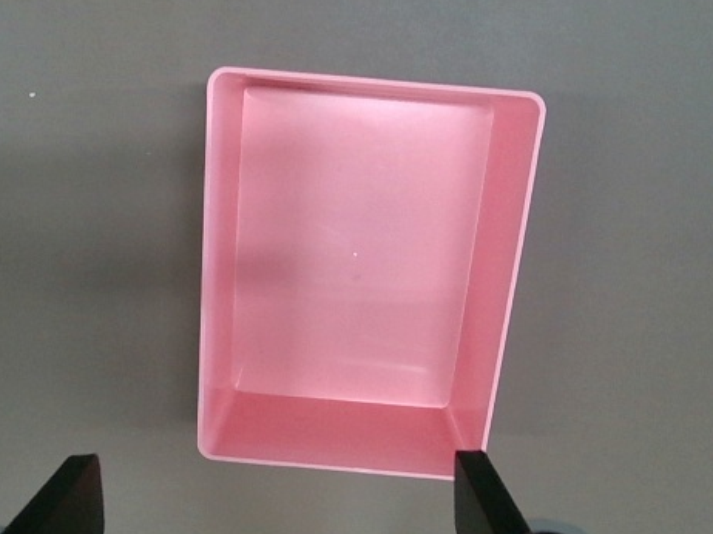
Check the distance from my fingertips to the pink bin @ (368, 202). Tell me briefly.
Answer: Close to 15.5 inches.
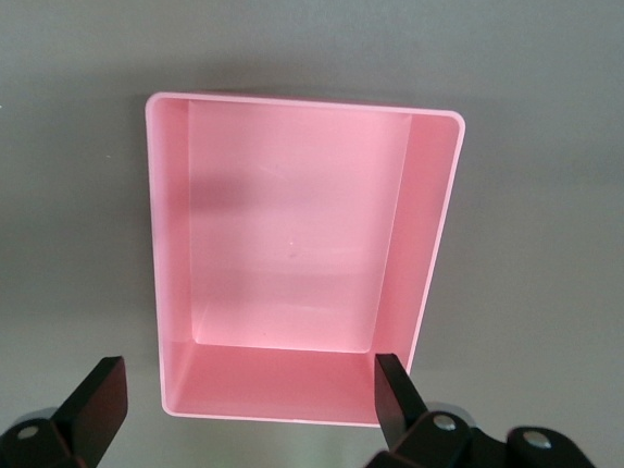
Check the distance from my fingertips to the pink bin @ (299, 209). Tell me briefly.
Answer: Close to 11.4 inches.
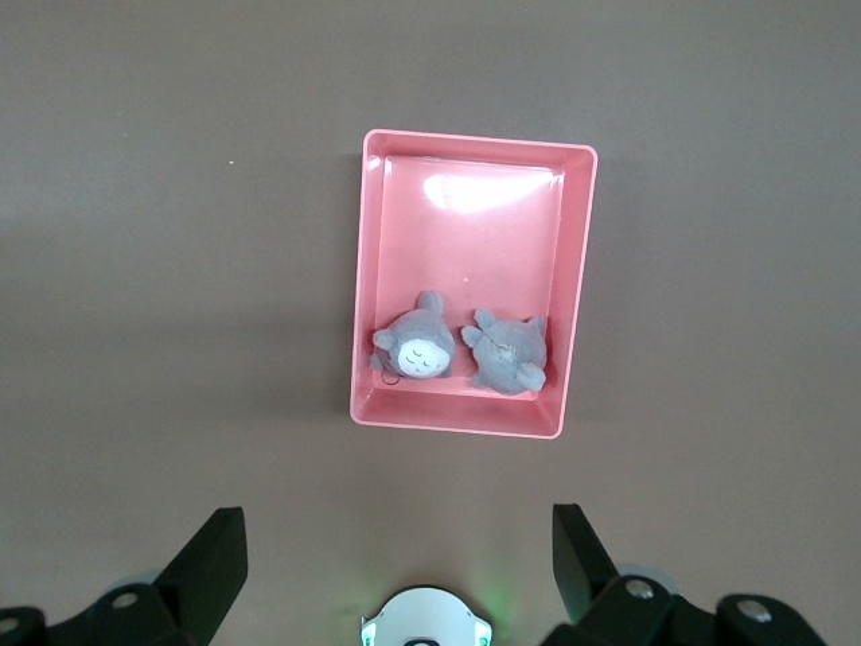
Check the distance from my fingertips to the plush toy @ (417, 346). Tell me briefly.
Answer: Close to 17.3 inches.
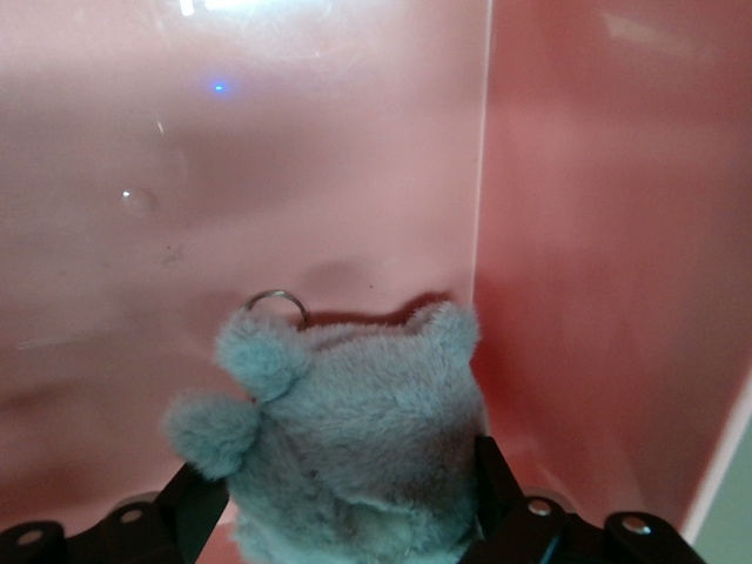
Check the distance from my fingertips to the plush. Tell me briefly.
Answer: Close to 1.8 inches.
